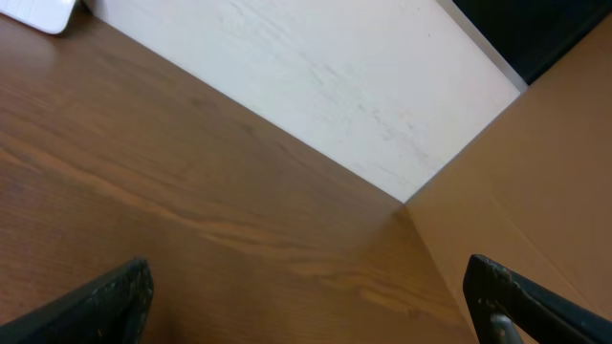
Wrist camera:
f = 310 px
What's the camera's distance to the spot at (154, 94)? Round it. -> 42 cm
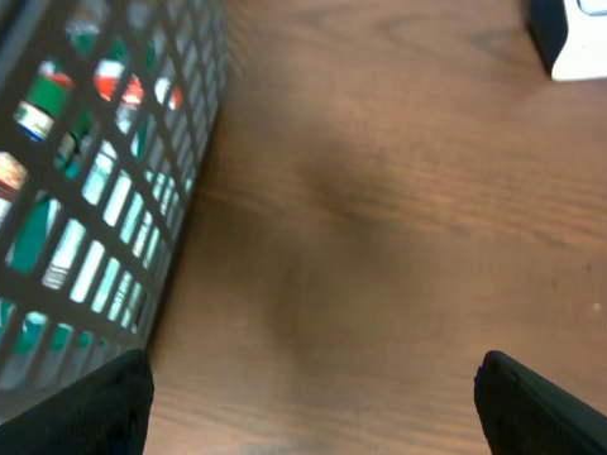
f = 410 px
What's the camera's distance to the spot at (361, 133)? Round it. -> 41 cm
